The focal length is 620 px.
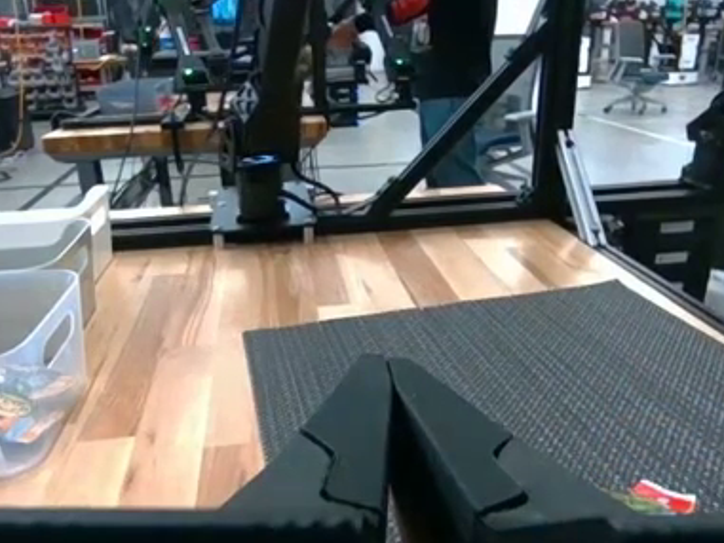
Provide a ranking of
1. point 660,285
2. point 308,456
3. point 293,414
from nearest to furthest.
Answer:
point 308,456 → point 293,414 → point 660,285

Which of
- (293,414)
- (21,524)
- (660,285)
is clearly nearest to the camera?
(21,524)

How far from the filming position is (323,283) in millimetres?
625

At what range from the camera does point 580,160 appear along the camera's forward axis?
0.760 metres

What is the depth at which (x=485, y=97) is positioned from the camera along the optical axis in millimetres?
754

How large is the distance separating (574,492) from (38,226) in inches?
24.02

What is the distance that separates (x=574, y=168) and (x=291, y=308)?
402mm

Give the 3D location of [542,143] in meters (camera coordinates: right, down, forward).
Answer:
(0.224, -0.159, 0.776)

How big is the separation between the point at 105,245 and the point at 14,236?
12.6 centimetres

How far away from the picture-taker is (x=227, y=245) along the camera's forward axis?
0.740m

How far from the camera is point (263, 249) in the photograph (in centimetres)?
72.2

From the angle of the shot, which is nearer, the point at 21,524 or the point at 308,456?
the point at 21,524

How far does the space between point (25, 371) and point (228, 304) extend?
229 millimetres

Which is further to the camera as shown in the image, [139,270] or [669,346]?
[139,270]

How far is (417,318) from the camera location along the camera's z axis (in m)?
0.543

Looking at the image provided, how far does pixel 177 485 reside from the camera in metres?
0.352

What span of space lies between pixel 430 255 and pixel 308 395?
0.302 m

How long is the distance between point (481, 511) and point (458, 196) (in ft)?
2.631

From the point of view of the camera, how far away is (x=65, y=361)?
0.412 m

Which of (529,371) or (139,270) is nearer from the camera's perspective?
(529,371)

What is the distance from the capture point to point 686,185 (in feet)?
2.785

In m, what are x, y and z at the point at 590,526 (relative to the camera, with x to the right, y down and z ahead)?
(0.015, 0.017, 0.041)

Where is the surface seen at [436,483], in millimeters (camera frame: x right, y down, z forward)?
(9, 25, 71)
